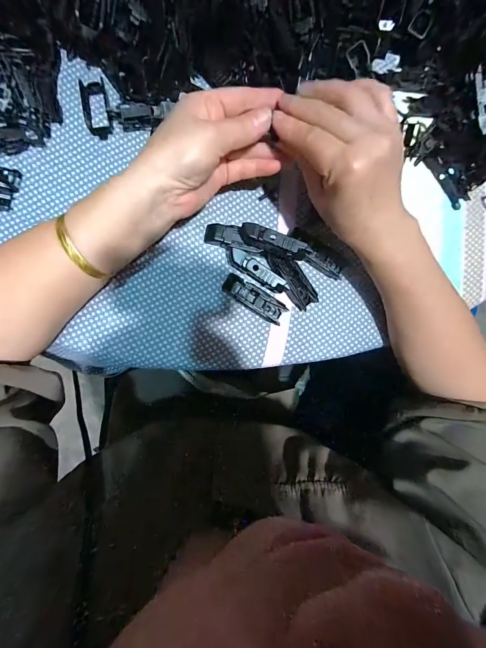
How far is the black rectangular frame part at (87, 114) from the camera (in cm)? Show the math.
Edge pixels: (91, 82), (103, 140)
Real span ≈ 5.5 cm
Apparent span = √((103 - 91)² + (140 - 82)²) = 59 px
Focal length ≈ 290 px
Distance from the camera = focal length × real span / apparent span = 290 × 5.5 / 59 = 27.0 cm
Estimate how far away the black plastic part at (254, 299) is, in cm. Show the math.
Edge pixels: (225, 279), (280, 316)
Real span ≈ 6.5 cm
Apparent span = √((280 - 225)² + (316 - 279)²) = 66 px
Distance from the camera = focal length × real span / apparent span = 290 × 6.5 / 66 = 28.6 cm
